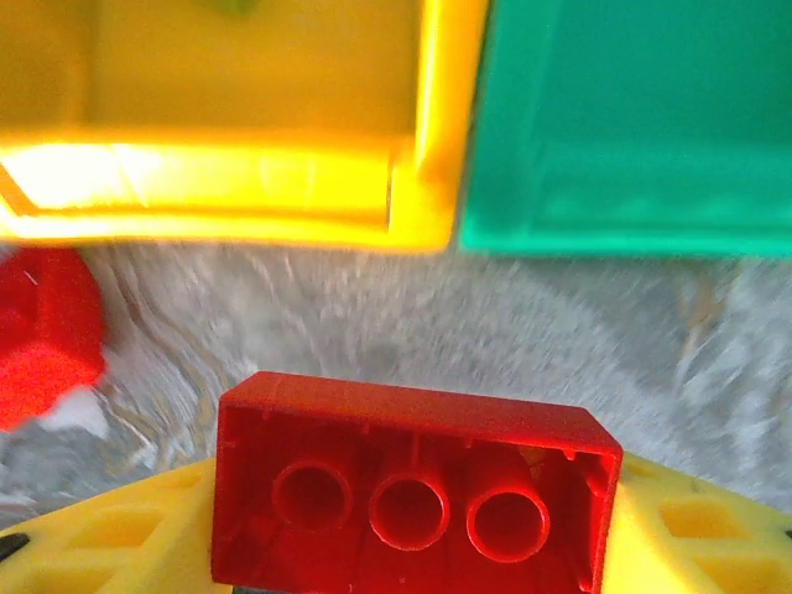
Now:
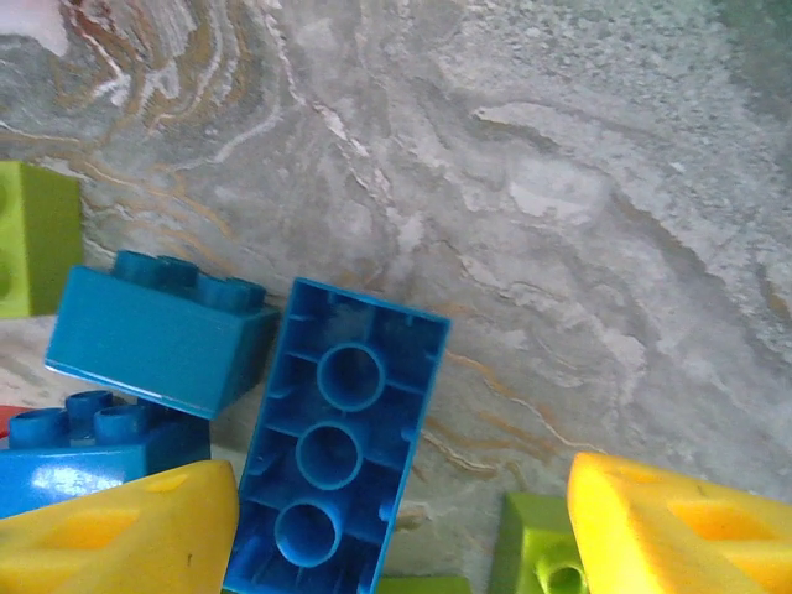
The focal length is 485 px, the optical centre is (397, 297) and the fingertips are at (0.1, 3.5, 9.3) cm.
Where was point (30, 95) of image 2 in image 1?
[86, 471]
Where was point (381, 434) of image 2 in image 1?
out of view
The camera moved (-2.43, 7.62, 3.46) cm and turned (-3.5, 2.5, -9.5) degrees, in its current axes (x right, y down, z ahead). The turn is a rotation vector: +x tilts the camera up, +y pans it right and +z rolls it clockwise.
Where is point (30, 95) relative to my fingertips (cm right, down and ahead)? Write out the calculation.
In image 1: (86, 471)
Lens distortion: small
Corrected for the turn = (86, 471) rotated by (3.5, -2.5, 9.5) degrees = (38, 387)
Disparity in y = 387 - 95 = 292 px
Pixels from centre = 387 - 297 = 90 px
Depth = (focal length · move down - pixels from centre · move ahead) / disparity = (485 · 7.62 - 90 · 3.46) / 292 = (3695.7 - 311.4) / 292 = 3384.3 / 292 = 11.6 cm
Right of the camera = (x - centre x) · depth / focal length = (30 - 397) · 11.6 / 485 = -8.8 cm
Down from the camera = (y - centre y) · depth / focal length = (95 - 297) · 11.6 / 485 = -4.8 cm
Offset = (right, down, depth) - fingertips = (-8.8, -4.8, 11.6) - (0.1, 3.5, 9.3) = (-8.9, -8.3, 2.3) cm
Between the fingers? no
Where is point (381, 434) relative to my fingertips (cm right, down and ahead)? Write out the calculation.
In image 1: out of view, so can't triangulate
Depth ≈ 10.4 cm
Right of the camera = (x - centre x) · depth / focal length = (381 - 397) · 10.4 / 485 = -0.3 cm
Down from the camera = (y - centre y) · depth / focal length = (434 - 297) · 10.4 / 485 = 2.9 cm
Offset = (right, down, depth) - fingertips = (-0.3, 2.9, 10.4) - (0.1, 3.5, 9.3) = (-0.4, -0.6, 1.1) cm
Between the fingers? maybe
